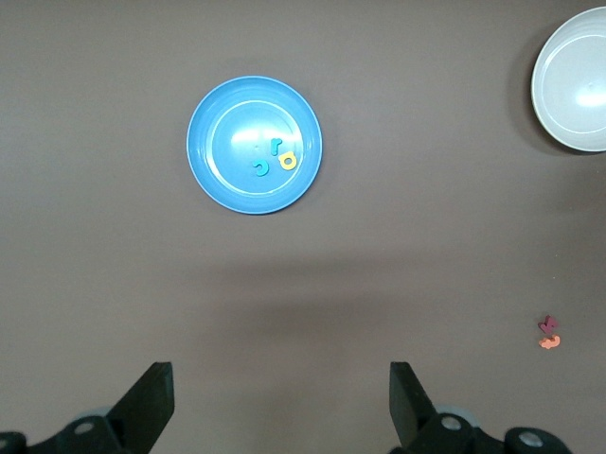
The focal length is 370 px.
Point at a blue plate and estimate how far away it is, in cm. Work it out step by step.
Position in the image: (253, 132)
Edges: (254, 77), (254, 213)
Apparent size = 213 - 77 = 136 px
Real size ≈ 19.5 cm
Distance = focal length · real size / apparent size = 370 · 19.5 / 136 = 53.1 cm
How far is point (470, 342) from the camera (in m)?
0.601
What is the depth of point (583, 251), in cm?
57.9
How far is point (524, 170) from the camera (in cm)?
56.1
